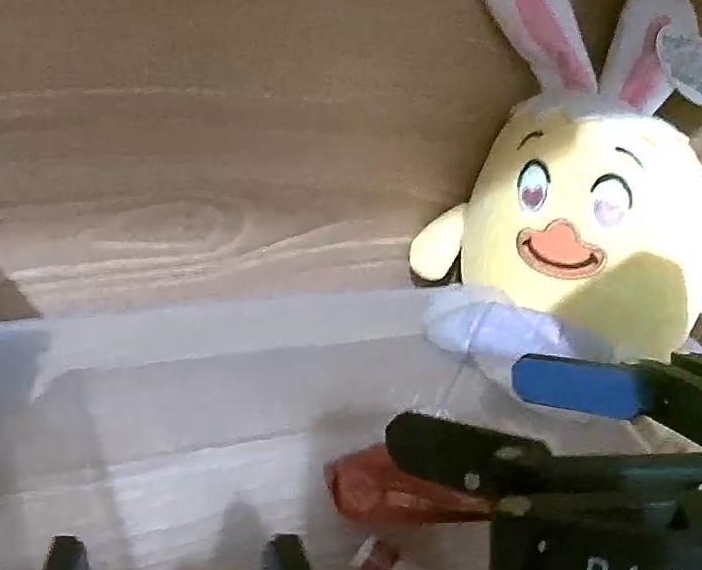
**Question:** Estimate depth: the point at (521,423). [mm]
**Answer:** 286mm

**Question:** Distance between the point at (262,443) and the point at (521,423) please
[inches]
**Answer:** 5in

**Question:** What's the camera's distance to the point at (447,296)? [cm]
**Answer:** 28cm

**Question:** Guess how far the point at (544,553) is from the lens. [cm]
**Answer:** 11cm

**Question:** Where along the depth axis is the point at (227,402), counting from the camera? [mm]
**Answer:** 245mm

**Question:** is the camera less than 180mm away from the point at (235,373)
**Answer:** No

